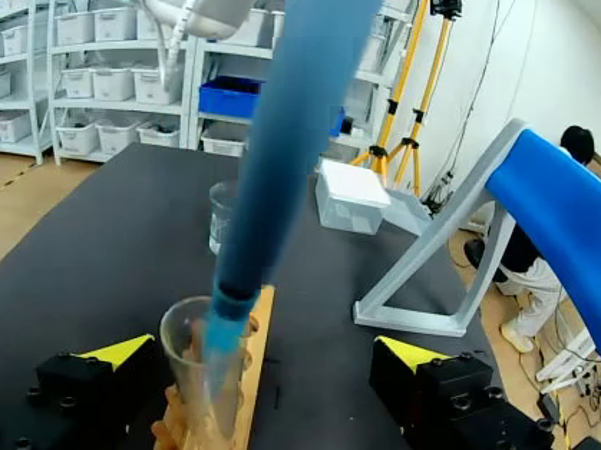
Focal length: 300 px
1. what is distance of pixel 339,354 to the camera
30.0 centimetres
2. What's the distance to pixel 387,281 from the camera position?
31.5 centimetres
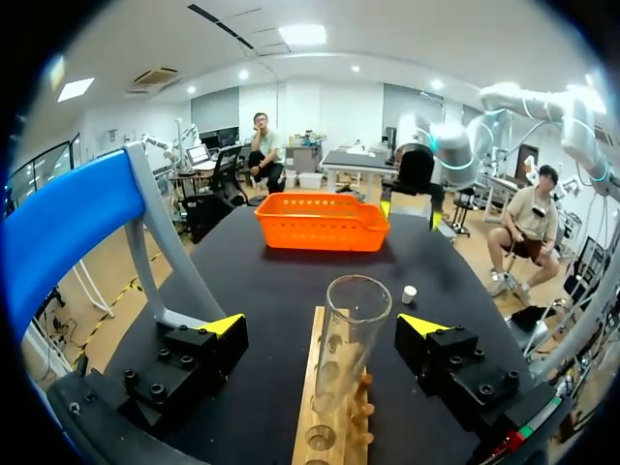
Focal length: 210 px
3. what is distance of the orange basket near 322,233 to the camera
43.5 centimetres
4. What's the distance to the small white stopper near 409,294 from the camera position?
31.1 centimetres
